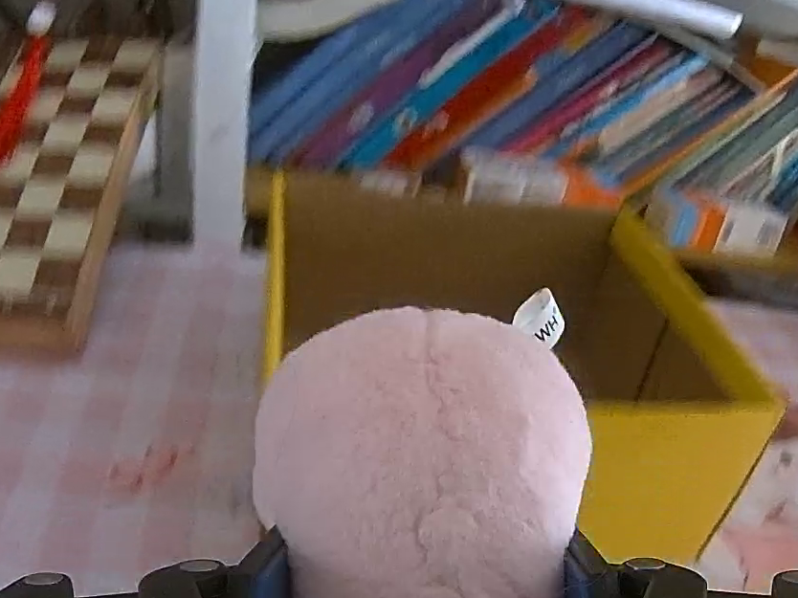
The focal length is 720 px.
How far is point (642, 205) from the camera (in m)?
0.672
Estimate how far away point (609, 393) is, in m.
0.470
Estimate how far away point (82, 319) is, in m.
0.417
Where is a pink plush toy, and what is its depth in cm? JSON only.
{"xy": [422, 495], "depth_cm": 11.8}
